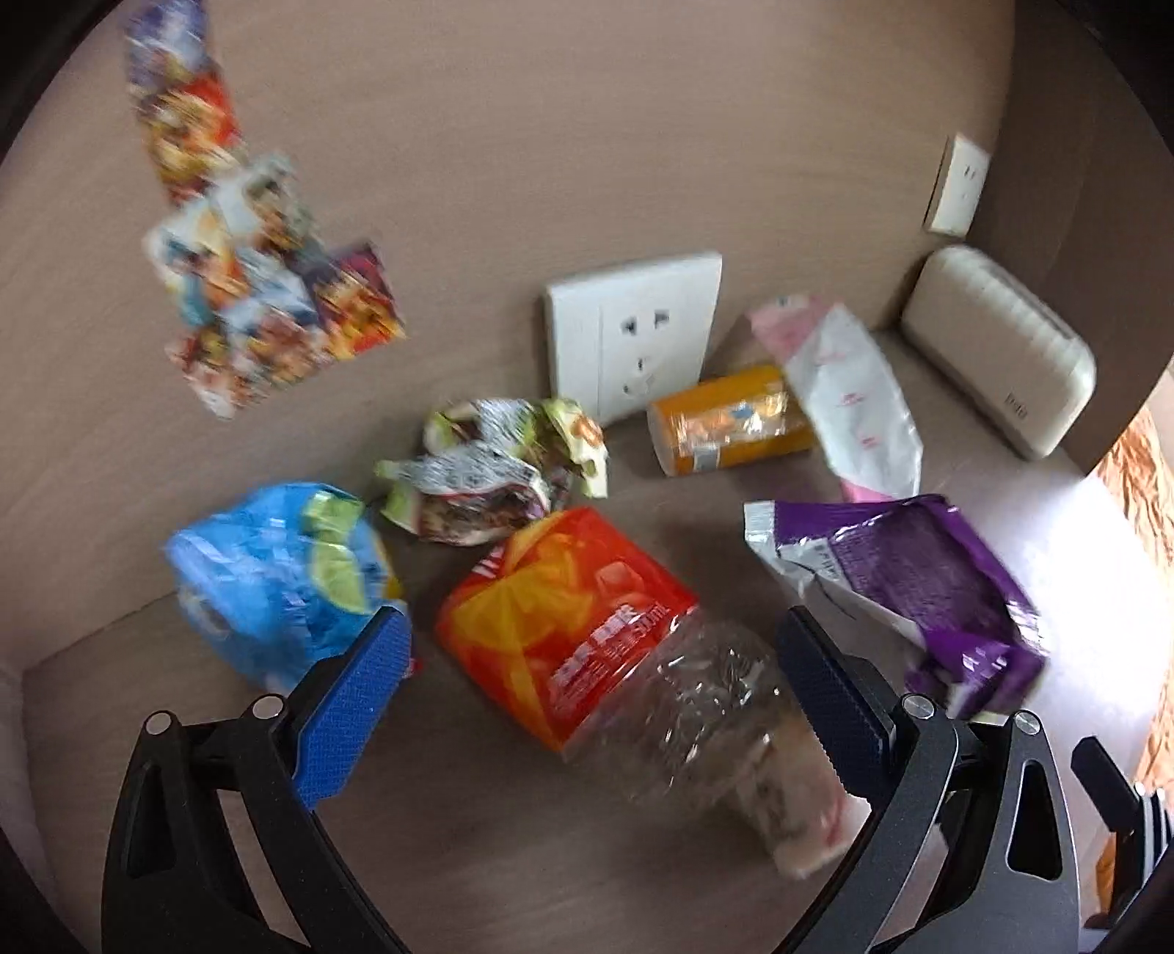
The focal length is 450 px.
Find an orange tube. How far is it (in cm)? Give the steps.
Location: (731, 430)
Edges: (718, 376), (739, 465)
Apparent size = √((739 - 718)² + (465 - 376)²) = 91 px
True size ≈ 4.2 cm
Distance from the camera = focal length × true size / apparent size = 450 × 4.2 / 91 = 20.8 cm
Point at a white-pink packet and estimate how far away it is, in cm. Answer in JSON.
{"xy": [852, 397], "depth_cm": 17.2}
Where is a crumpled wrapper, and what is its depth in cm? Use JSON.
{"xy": [500, 470], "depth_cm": 15.4}
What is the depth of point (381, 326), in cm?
14.5
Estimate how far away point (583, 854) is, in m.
0.12
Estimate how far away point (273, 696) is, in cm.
6.6
